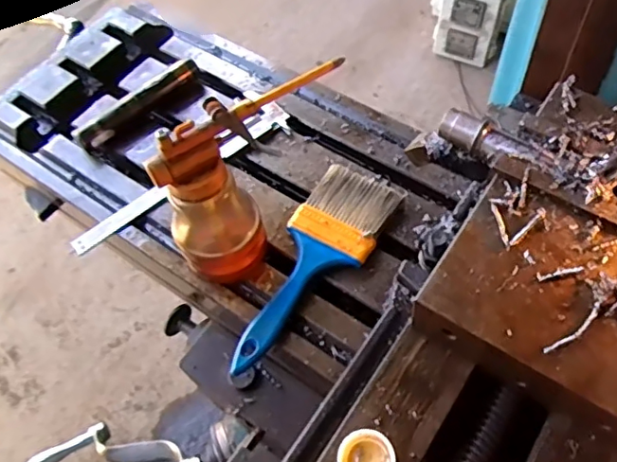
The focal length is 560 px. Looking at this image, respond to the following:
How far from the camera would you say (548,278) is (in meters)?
0.33

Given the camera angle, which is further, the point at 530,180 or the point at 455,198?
the point at 455,198

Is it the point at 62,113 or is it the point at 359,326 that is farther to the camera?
the point at 62,113

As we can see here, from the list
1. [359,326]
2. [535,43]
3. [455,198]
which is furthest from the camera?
[535,43]

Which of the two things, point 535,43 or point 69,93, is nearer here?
point 69,93

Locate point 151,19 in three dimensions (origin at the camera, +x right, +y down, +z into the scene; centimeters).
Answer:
(-17.8, -24.0, 65.1)

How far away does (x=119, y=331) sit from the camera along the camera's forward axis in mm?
1420

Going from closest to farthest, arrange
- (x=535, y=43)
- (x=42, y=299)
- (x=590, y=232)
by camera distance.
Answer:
(x=590, y=232), (x=535, y=43), (x=42, y=299)

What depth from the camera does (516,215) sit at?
13.89 inches

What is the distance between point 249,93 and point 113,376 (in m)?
1.01

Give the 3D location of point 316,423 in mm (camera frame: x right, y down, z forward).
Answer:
(6, 135, 394)

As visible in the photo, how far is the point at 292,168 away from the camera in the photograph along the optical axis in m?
0.53

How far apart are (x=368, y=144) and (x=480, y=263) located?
0.22m

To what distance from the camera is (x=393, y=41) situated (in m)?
1.89

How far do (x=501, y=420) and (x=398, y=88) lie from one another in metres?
1.55

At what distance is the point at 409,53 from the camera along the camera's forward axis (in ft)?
6.10

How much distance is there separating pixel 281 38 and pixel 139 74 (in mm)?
1382

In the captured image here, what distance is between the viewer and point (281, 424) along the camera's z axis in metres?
0.49

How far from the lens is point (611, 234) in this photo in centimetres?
33.9

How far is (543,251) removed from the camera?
34.0 centimetres

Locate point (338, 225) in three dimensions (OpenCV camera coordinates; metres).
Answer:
(0.026, -0.004, 0.472)

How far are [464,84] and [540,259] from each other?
62.21 inches

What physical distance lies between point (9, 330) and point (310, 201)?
1.23m
